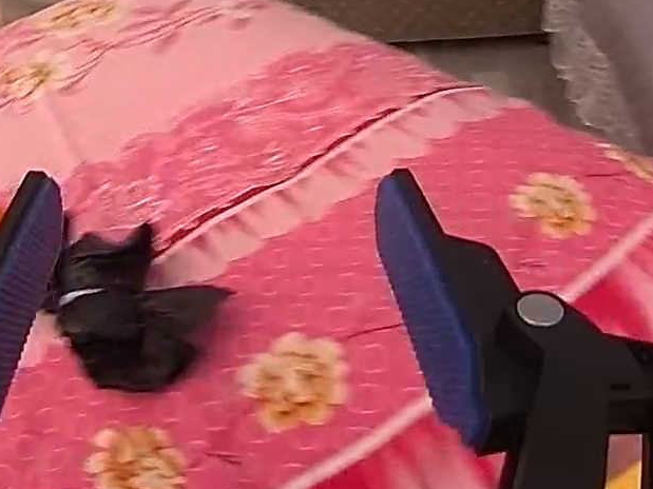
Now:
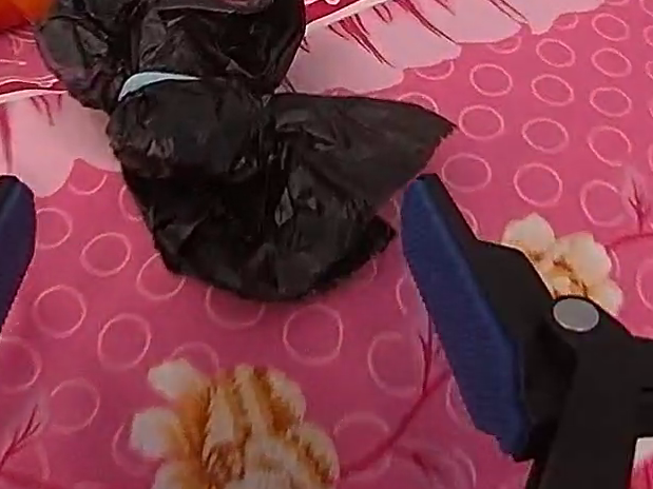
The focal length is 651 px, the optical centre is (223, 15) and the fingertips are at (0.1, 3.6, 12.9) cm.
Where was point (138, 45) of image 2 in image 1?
[67, 277]
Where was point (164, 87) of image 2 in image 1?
[81, 298]
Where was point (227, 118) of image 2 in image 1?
[112, 308]
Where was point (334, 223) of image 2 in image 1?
[169, 351]
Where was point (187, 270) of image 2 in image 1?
[104, 385]
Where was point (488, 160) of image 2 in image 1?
[269, 307]
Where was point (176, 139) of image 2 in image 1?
[88, 323]
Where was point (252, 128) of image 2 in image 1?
[126, 311]
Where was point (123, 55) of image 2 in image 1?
[60, 283]
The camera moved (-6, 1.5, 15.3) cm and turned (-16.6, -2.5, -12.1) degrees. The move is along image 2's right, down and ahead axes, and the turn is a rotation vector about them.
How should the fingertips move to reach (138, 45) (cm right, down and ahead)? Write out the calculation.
In image 1: (67, 277)
Lens distortion: too large to triangulate
Estimated depth ≈ 18.2 cm
Right of the camera = (x − centre x) × depth / focal length = (138 − 223) × 18.2 / 651 = -2.4 cm
Down from the camera = (y − centre y) × depth / focal length = (45 − 15) × 18.2 / 651 = 0.8 cm
From the fingertips = (right, down, depth) − fingertips = (-2.4, 0.8, 18.2) − (0.1, 3.6, 12.9) = (-2.5, -2.8, 5.3) cm
Would the fingertips close on that exact spot? no
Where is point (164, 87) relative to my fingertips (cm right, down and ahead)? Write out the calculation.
In image 1: (81, 298)
Lens distortion: too large to triangulate
Estimated depth ≈ 16.7 cm
Right of the camera = (x − centre x) × depth / focal length = (164 − 223) × 16.7 / 651 = -1.5 cm
Down from the camera = (y − centre y) × depth / focal length = (87 − 15) × 16.7 / 651 = 1.8 cm
From the fingertips = (right, down, depth) − fingertips = (-1.5, 1.8, 16.7) − (0.1, 3.6, 12.9) = (-1.6, -1.8, 3.8) cm
Would the fingertips close on that exact spot? no
